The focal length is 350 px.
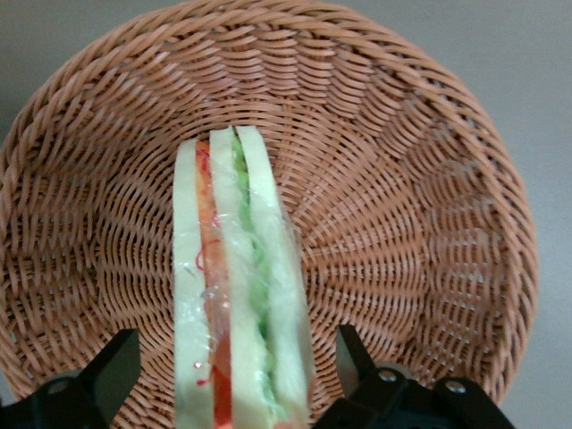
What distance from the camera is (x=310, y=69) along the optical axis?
0.182 m

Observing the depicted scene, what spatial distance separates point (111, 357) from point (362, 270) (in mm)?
147

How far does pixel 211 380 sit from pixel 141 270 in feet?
0.420

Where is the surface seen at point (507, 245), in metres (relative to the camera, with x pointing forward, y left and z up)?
(0.170, -0.108, -0.013)

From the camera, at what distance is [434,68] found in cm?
16.1

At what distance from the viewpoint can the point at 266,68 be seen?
18.6 centimetres

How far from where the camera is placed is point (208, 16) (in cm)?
15.8

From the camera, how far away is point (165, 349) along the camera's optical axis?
0.762 ft

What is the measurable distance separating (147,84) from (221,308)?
128 millimetres

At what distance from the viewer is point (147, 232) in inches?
8.69

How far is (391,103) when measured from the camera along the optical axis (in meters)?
0.179

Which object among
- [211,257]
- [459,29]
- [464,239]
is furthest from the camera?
[459,29]

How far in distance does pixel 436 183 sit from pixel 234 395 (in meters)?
0.152

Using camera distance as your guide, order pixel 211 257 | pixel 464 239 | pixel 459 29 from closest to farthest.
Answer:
pixel 211 257, pixel 464 239, pixel 459 29

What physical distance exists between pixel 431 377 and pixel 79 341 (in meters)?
0.219

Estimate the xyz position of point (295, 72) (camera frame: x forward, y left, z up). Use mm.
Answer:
(188, -4, 79)

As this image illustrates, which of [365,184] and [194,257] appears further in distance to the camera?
[365,184]

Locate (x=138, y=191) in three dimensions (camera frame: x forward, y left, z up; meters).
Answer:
(0.217, 0.094, 0.017)

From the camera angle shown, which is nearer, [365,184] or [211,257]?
[211,257]

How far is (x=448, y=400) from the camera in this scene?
96 millimetres

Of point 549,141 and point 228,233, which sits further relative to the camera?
point 549,141

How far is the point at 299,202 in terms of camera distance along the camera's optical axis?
214 mm

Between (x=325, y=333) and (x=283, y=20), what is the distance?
0.182 m
